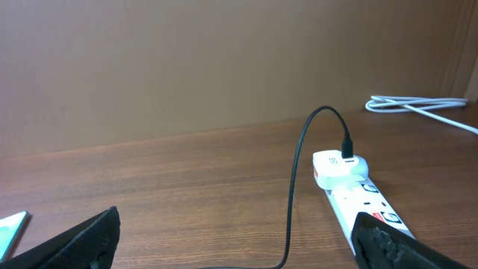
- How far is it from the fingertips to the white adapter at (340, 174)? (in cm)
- approx 26.7 centimetres
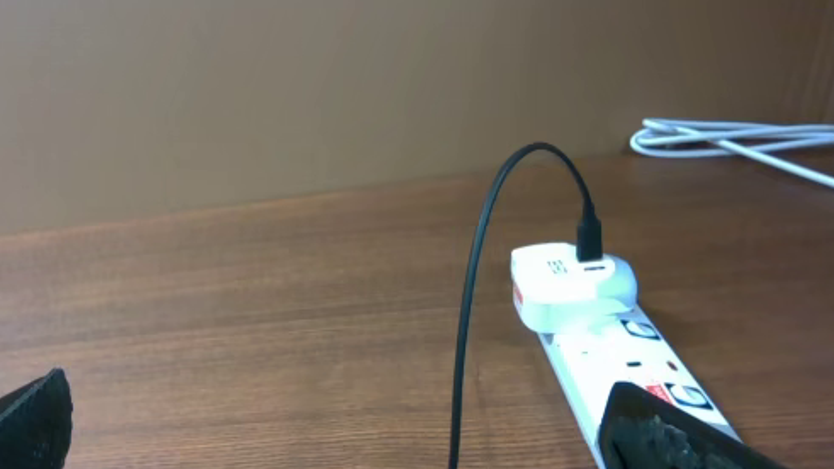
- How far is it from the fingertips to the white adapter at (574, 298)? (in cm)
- approx 26.8 centimetres
